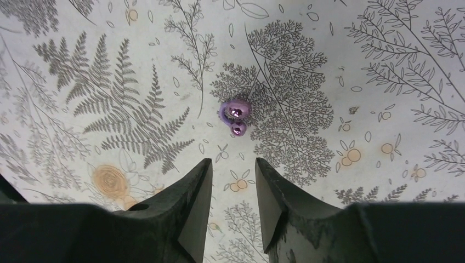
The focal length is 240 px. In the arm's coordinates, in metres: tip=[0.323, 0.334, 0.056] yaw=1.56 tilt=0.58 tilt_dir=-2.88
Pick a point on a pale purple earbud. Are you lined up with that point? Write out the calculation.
Pale purple earbud: at (236, 107)
Where the gripper would land: (244, 136)
Offset right in the picture ≈ -0.005 m
Offset up in the picture ≈ 0.027 m
Picture right, in the arm's axes = (cos(yaw), sin(yaw)) = (cos(1.56), sin(1.56)) = (0.011, 1.000)
Picture up, in the arm's axes = (-sin(yaw), cos(yaw)) = (-1.000, 0.011)
Move = offset right × picture right + offset up × picture up = -0.005 × (0.011, 1.000) + 0.027 × (-1.000, 0.011) = (-0.027, -0.005) m
Target = tip + move = (0.323, 0.334) + (-0.027, -0.005) = (0.296, 0.329) m
Distance to move = √((-0.027)² + (-0.005)²) = 0.027 m
Lined up (within 0.02 m)? 0.027 ≥ 0.02, so no
